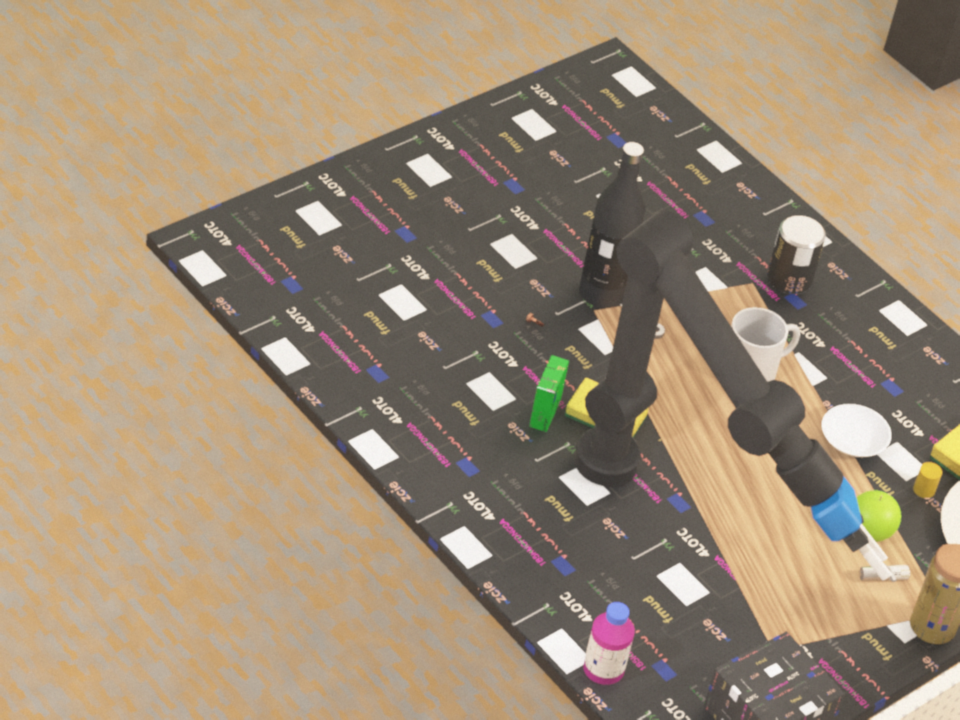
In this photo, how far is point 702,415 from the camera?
4151 mm

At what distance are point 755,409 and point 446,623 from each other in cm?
130.1

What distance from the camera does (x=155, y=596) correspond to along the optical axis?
15.614 ft

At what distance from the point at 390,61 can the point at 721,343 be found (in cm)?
232.2

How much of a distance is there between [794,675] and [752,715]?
0.091 m

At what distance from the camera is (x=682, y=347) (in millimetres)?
4248

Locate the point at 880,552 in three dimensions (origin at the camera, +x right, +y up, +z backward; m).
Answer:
(0.556, -0.267, -3.781)

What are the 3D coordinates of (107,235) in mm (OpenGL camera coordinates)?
(-734, 245, -5373)

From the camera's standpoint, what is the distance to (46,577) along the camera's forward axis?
475.9cm

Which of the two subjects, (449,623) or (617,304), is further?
(449,623)

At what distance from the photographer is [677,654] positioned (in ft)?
12.535

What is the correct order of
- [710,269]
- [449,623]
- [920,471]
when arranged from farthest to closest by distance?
[449,623] > [710,269] > [920,471]

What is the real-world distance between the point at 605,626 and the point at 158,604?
1275mm

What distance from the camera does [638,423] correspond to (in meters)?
4.094

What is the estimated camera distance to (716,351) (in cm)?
367.5

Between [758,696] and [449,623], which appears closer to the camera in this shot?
[758,696]

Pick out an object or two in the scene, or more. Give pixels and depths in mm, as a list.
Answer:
- bowl [856,430]: 4163 mm

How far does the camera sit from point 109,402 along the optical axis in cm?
506.4
